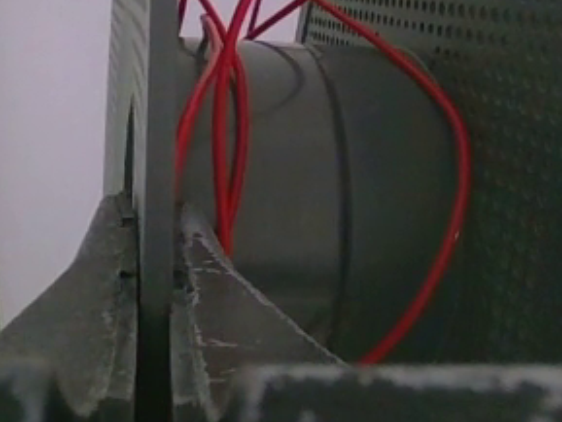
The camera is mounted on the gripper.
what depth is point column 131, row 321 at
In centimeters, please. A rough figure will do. Roughly 9cm
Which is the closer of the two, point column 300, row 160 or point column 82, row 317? Point column 82, row 317
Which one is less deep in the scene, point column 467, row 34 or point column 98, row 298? Point column 98, row 298
